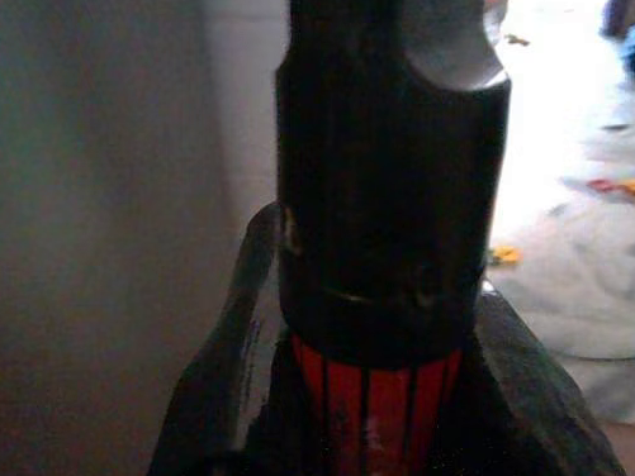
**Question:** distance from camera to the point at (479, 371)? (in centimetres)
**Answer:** Around 6.4 cm.

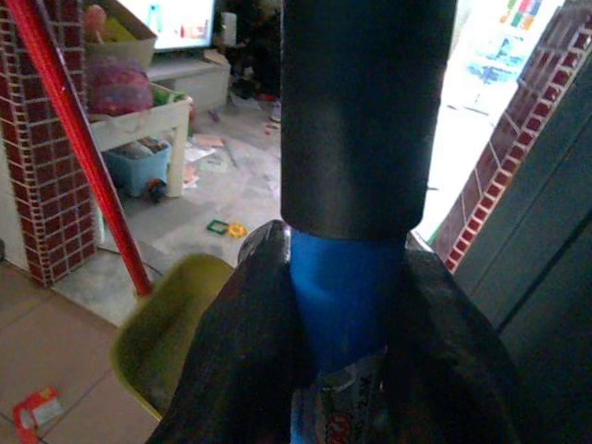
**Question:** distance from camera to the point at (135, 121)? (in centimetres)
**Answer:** Around 106.0 cm.

